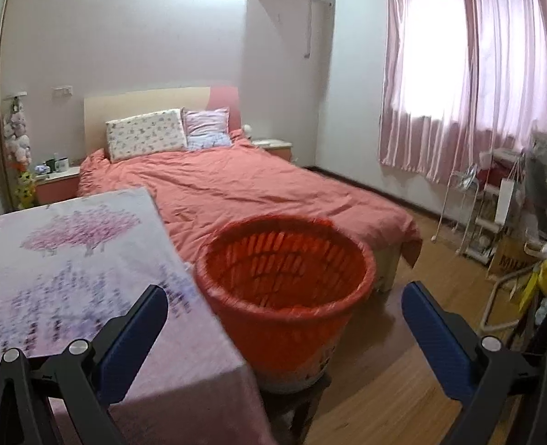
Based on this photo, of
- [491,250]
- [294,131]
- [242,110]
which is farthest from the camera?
[294,131]

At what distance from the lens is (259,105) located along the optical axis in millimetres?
2635

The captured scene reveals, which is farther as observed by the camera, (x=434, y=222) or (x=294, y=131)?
(x=294, y=131)

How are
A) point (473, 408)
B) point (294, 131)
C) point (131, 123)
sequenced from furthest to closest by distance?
point (294, 131) → point (131, 123) → point (473, 408)

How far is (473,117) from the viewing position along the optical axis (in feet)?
5.14

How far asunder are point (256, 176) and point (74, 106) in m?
1.65

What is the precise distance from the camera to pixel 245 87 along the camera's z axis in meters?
2.48

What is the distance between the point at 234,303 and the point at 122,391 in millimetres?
240

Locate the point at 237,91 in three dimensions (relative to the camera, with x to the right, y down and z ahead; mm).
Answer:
(-345, -1202, 2404)

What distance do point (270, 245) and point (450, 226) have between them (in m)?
1.98

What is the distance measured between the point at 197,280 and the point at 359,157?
2698 mm

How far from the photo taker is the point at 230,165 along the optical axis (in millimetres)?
1783

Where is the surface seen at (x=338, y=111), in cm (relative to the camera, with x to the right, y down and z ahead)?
(69.4, -118.3, 281.2)

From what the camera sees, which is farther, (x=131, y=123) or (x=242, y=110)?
(x=242, y=110)

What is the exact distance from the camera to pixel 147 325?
0.295 feet

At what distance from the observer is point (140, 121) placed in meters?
1.92

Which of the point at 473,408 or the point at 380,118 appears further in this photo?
the point at 380,118

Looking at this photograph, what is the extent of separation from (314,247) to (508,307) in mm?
1401

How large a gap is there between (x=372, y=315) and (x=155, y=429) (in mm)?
1168

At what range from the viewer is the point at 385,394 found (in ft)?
2.63

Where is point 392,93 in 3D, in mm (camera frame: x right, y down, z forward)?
(1054, -1136, 2165)

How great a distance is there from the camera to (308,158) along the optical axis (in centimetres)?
322.9

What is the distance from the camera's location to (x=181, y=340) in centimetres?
23.9
